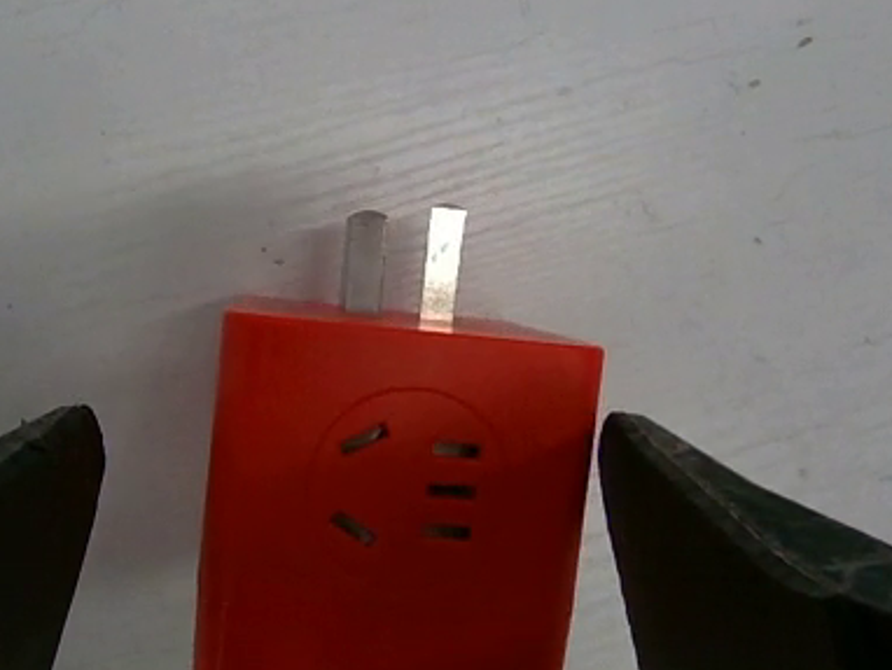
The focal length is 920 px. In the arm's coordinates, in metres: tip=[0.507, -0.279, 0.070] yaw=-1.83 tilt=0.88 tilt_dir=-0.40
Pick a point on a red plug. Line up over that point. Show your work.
Red plug: at (398, 507)
Going straight down, the gripper lands at: (346, 433)
Gap right in the picture ≈ 0.007 m
Gap up in the picture ≈ -0.010 m
Picture right, in the arm's axes = (cos(yaw), sin(yaw)) = (cos(-1.83), sin(-1.83)) = (-0.256, -0.967)
Picture up, in the arm's axes = (-sin(yaw), cos(yaw)) = (0.967, -0.256)
Move = gap right × picture right + gap up × picture up = 0.007 × (-0.256, -0.967) + (-0.010) × (0.967, -0.256) = (-0.011, -0.004) m
New position = tip + move = (0.507, -0.279) + (-0.011, -0.004) = (0.496, -0.283) m
Length of the move = √((-0.011)² + (-0.004)²) = 0.012 m
Lined up to begin with (within 0.02 m)? 0.012 < 0.02, so yes
